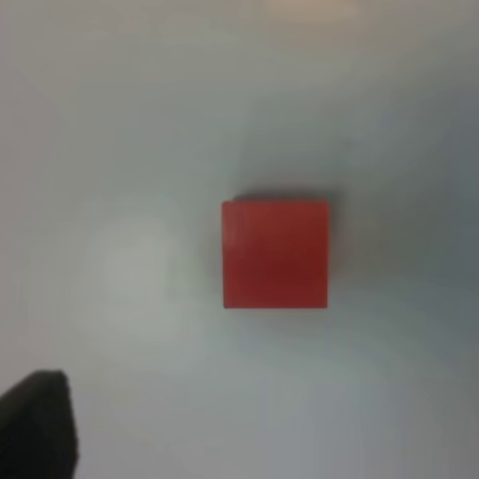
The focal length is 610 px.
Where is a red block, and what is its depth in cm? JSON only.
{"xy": [274, 239], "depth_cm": 22.6}
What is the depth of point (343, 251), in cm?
26.4
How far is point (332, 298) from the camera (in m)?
0.27
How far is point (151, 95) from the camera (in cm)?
26.1
